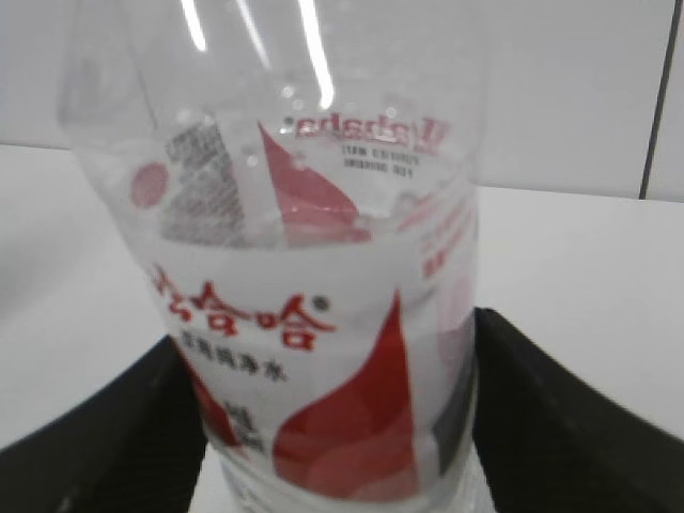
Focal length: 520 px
**Question:** What's the distance to the spot at pixel (603, 417) from the camera position?
A. 4.3 centimeters
B. 7.6 centimeters
C. 2.5 centimeters
**Answer:** B.

**Question:** closer to camera: the spot at pixel (524, 386) or the spot at pixel (487, 39)?
A. the spot at pixel (487, 39)
B. the spot at pixel (524, 386)
**Answer:** B.

**Question:** How far back from the lens is the spot at pixel (423, 92)?
A. 73.6 centimeters
B. 8.2 centimeters
C. 35.5 centimeters
D. 17.1 centimeters
**Answer:** C.

**Question:** Which one's further back, the spot at pixel (308, 434) or the spot at pixel (529, 271)?
A. the spot at pixel (529, 271)
B. the spot at pixel (308, 434)
**Answer:** A.

**Question:** what depth is the spot at pixel (547, 311) at
A. 18.6 centimeters
B. 26.3 centimeters
C. 13.2 centimeters
**Answer:** B.

